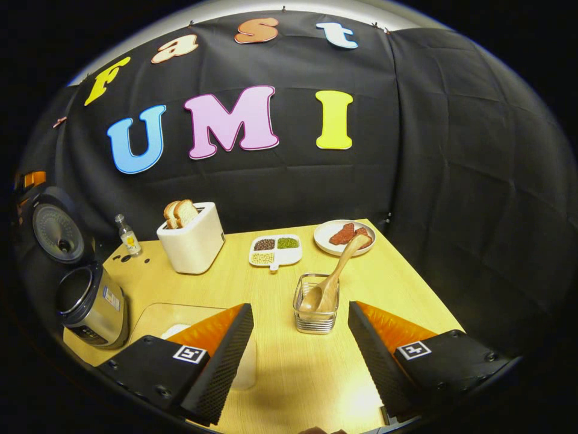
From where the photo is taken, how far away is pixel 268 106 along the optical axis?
2.085ft

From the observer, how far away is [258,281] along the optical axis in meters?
0.463

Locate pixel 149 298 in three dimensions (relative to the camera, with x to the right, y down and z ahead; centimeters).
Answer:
(-39.9, 25.2, 39.1)

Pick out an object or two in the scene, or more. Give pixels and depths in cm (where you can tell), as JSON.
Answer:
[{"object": "wooden spoon", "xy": [336, 267]}, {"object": "open rice cooker", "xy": [87, 301]}, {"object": "chopstick holder", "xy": [315, 327], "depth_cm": 29.2}]

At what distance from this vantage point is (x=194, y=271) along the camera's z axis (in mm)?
489

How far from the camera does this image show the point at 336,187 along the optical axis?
2.717 feet

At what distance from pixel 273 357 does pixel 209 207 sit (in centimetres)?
49.6

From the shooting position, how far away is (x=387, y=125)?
2.472 feet

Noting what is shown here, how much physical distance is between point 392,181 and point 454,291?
728 millimetres

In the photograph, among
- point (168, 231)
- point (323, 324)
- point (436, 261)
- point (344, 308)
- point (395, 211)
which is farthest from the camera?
point (395, 211)

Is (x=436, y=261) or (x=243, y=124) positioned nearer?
(x=243, y=124)

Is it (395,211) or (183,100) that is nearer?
(183,100)

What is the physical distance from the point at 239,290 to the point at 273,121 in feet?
2.183

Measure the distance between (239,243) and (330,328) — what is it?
1.472 ft

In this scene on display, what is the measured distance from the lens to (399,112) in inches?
28.95

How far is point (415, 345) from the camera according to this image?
0.057 meters

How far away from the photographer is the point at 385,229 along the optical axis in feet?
3.273

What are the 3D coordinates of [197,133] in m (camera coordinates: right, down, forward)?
(-0.351, -0.362, 0.618)
